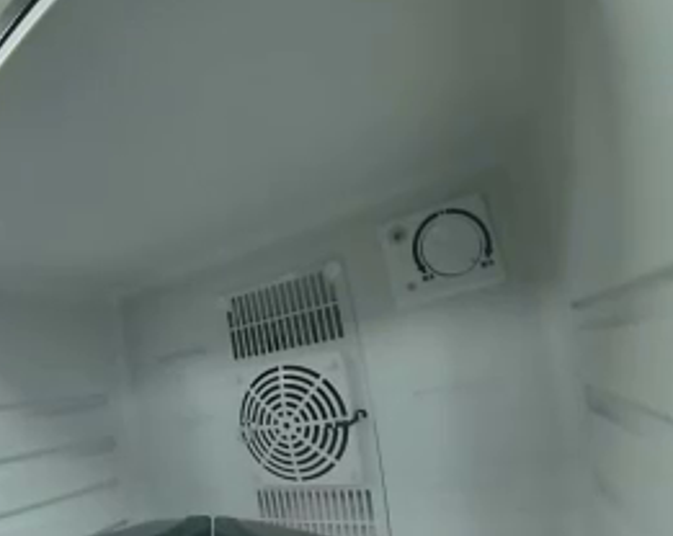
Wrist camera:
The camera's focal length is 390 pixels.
Q1. Point <339, 457> is how far from point <452, 362>? Use centimetres. Round it.
A1. They're about 9 cm apart.

Q2. Point <486, 349> is how far from point <279, 418>? Use centimetres. Round it.
A2. They're about 14 cm apart.

Q3. Point <377, 408> is how far from point <437, 117>? Use centimetres. Round it.
A3. They're about 17 cm apart.

Q4. What distance separates point <243, 91> from the camera? Use centimetres. Round it.
A4. About 14 cm from the camera.

Q5. From the camera, how far is point <279, 418>? Use centimetres. Round it.
A5. Depth: 25 cm.

Q6. Tell me if point <339, 457> is farther away than point <437, 117>. (Y/N)
A6. Y

Q7. How far away does point <377, 408> sit from the point where this was shot? Use centimetres. Round it.
A7. Around 24 cm.

Q8. How far is point <486, 349> from where the picture was taken? Use centimetres. Round it.
A8. About 23 cm.

